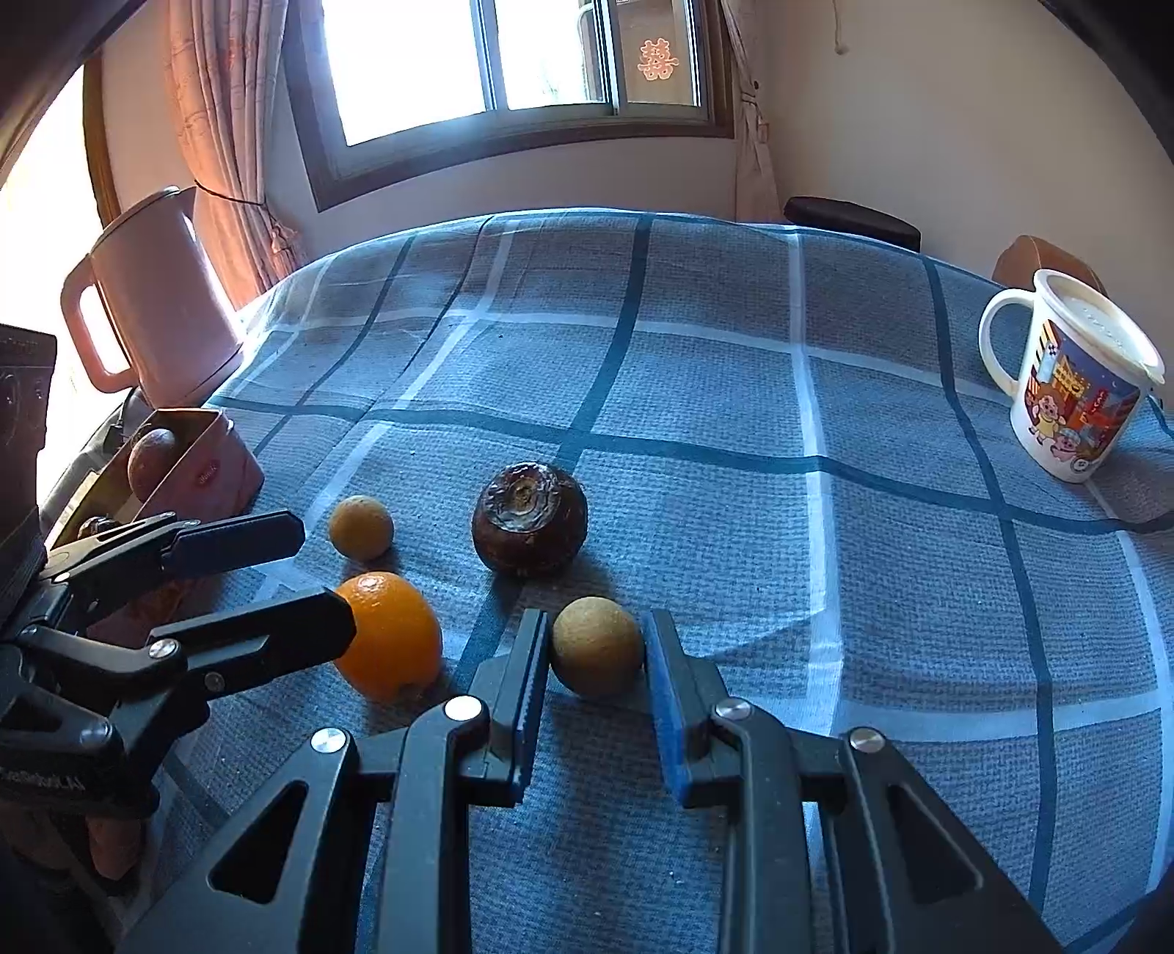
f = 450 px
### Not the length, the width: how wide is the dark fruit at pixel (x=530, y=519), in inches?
1.6 in, roughly.

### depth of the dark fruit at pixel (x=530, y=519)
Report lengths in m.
Roughly 0.142 m.

